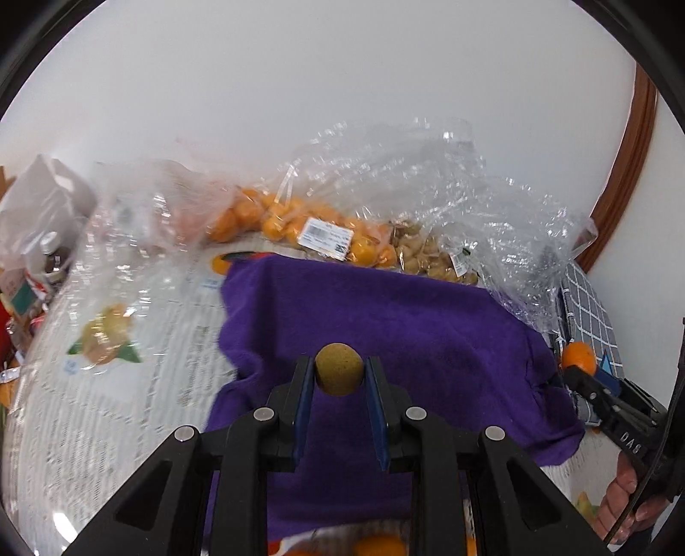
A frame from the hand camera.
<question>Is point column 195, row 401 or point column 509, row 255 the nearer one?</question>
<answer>point column 195, row 401</answer>
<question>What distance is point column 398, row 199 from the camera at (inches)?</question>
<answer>roughly 12.8 inches</answer>
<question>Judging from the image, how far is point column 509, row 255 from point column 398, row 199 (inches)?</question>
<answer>roughly 6.7 inches</answer>
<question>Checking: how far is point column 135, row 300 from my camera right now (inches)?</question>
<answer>roughly 7.7 inches</answer>
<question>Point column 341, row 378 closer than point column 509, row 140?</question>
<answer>yes</answer>
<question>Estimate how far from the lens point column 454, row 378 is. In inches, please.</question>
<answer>roughly 8.9 inches</answer>
